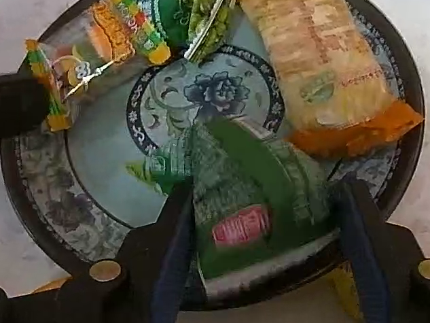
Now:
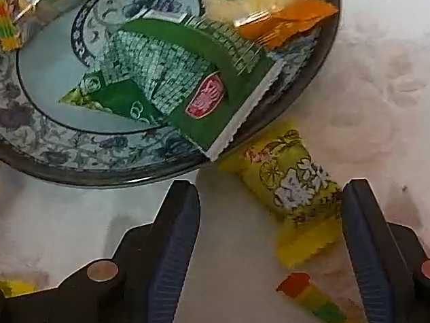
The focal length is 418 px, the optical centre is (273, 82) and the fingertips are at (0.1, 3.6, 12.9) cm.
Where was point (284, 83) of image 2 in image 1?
[372, 193]
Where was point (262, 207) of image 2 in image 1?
[345, 316]
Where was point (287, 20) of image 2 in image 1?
[373, 128]
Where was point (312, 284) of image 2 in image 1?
out of view
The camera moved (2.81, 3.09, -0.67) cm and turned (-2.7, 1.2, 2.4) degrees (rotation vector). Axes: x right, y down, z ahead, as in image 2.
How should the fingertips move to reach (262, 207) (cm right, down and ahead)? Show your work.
Match in image 1: (345, 316)
Lens distortion: too large to triangulate
Estimated depth: about 13.4 cm
Right of the camera = (x - centre x) * depth / focal length = (262 - 273) * 13.4 / 418 = -0.4 cm
Down from the camera = (y - centre y) * depth / focal length = (207 - 82) * 13.4 / 418 = 4.0 cm
From the fingertips = (right, down, depth) - fingertips = (-0.4, 4.0, 13.4) - (0.1, 3.6, 12.9) = (-0.5, 0.4, 0.5) cm
Between the fingers? yes
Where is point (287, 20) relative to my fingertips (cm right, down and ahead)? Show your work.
Match in image 1: (373, 128)
Lens distortion: small
With the camera's turn undone = (373, 128) rotated by (2.7, -1.2, -2.4) degrees = (365, 104)
Disparity in y = 104 - 20 = 84 px
Pixels from centre = 104 - 82 = 22 px
Depth = (focal length * move down - pixels from centre * move ahead) / disparity = (418 * 3.09 - 22 * (-0.67)) / 84 = (1291.62 - (-14.74)) / 84 = 1306.36 / 84 = 15.6 cm
Right of the camera = (x - centre x) * depth / focal length = (287 - 273) * 15.6 / 418 = 0.5 cm
Down from the camera = (y - centre y) * depth / focal length = (20 - 82) * 15.6 / 418 = -2.3 cm
From the fingertips = (right, down, depth) - fingertips = (0.5, -2.3, 15.6) - (0.1, 3.6, 12.9) = (0.4, -5.9, 2.7) cm
Between the fingers? no
